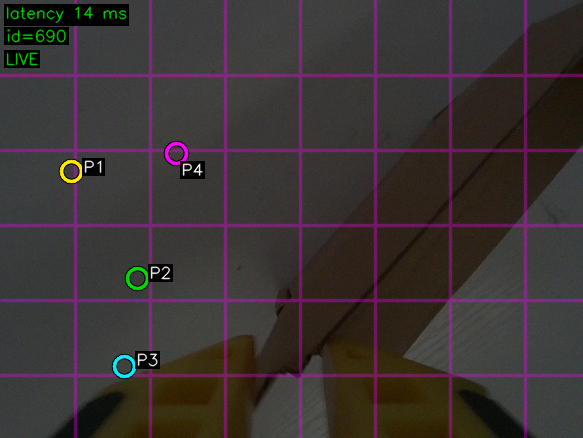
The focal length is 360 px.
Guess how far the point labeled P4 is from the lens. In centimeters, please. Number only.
22.4
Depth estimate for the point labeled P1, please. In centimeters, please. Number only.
22.0
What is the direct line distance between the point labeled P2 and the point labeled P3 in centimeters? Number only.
5.2
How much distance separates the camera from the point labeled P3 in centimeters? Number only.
21.2
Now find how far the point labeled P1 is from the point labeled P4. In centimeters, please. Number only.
6.5
